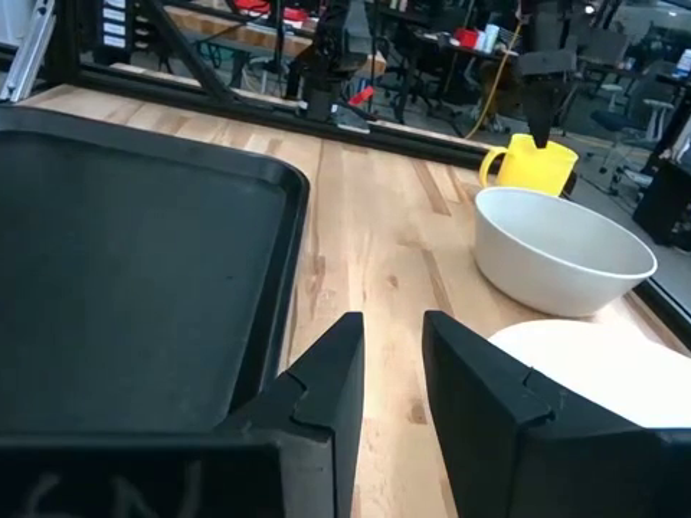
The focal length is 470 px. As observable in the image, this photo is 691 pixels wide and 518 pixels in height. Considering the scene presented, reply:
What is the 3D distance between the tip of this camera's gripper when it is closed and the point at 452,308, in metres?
0.294

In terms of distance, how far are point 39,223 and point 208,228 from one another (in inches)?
4.90

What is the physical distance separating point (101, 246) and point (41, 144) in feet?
0.671

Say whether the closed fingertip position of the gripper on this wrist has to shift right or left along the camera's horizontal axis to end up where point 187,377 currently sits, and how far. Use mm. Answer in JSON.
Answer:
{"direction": "left", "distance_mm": 104}

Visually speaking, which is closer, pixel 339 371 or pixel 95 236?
pixel 339 371

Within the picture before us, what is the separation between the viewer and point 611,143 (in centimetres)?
460.0

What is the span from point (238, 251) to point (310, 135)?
365 millimetres

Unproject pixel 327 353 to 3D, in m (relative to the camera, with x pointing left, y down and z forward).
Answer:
(0.003, 0.016, 0.082)

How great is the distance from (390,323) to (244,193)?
0.221 m

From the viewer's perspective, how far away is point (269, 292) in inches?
13.76

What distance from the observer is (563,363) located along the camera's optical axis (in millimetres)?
344

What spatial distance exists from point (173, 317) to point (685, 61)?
16.404 ft

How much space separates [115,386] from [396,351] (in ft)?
0.581

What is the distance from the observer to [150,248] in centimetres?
36.8

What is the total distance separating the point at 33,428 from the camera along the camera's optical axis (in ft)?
0.735

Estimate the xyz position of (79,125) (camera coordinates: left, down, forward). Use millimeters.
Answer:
(282, -141, 504)

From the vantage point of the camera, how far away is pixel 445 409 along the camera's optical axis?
89 mm

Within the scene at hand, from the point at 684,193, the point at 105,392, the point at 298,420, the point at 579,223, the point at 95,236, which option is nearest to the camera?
the point at 298,420

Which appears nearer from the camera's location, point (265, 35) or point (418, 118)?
point (265, 35)

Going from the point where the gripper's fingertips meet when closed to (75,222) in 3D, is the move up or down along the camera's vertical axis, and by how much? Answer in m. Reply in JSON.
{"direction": "up", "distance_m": 0.048}

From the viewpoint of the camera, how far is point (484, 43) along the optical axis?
3.934m

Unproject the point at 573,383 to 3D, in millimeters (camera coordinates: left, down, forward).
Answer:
(-168, 92, 338)

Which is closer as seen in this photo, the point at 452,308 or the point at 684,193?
the point at 452,308

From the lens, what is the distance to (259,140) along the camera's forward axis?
646mm

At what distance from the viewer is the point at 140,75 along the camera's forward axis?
0.716 m

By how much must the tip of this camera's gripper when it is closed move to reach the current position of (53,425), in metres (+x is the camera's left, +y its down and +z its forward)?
(0.154, 0.061, 0.119)

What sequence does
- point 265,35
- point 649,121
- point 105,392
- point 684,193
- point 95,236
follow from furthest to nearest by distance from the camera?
point 649,121
point 684,193
point 265,35
point 95,236
point 105,392
